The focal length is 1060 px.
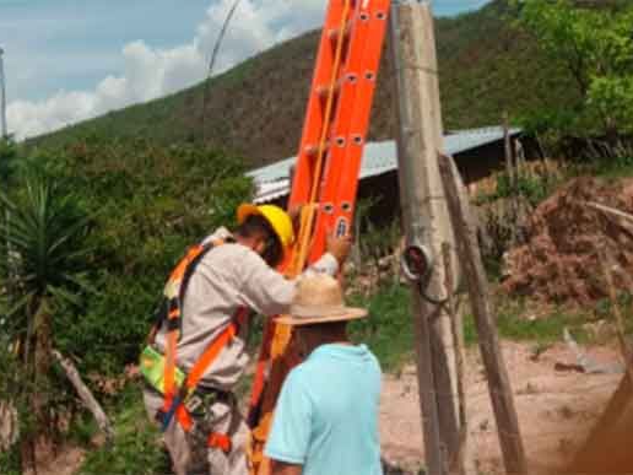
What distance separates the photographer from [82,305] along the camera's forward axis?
416 inches

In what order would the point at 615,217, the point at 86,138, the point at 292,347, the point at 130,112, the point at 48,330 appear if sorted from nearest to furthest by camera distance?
1. the point at 615,217
2. the point at 292,347
3. the point at 48,330
4. the point at 86,138
5. the point at 130,112

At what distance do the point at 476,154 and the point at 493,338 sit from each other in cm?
1599

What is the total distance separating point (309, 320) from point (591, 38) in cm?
1339

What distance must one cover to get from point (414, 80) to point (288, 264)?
117 centimetres

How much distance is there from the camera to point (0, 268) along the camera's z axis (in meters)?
10.2

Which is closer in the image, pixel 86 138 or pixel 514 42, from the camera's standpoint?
pixel 86 138

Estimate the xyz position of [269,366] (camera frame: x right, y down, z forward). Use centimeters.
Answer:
(-22, 61, 502)

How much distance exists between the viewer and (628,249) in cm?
605

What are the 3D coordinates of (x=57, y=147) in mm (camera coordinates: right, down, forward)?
(-3391, -1170, 13852)

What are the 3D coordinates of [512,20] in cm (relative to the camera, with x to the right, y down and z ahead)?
(344, -382, 1862)

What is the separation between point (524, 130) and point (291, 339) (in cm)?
1415

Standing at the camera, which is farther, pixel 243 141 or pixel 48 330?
pixel 243 141

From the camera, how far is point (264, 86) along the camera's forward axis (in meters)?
46.1

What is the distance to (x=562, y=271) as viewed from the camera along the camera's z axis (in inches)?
446

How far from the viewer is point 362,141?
15.9 ft

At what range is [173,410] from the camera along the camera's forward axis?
4801 mm

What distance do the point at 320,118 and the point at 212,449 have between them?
5.49ft

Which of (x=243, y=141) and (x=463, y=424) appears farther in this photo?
(x=243, y=141)

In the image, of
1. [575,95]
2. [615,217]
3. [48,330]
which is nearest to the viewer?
[615,217]

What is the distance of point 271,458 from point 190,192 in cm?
1019

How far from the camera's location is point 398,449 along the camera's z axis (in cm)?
746

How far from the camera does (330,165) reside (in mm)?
4895
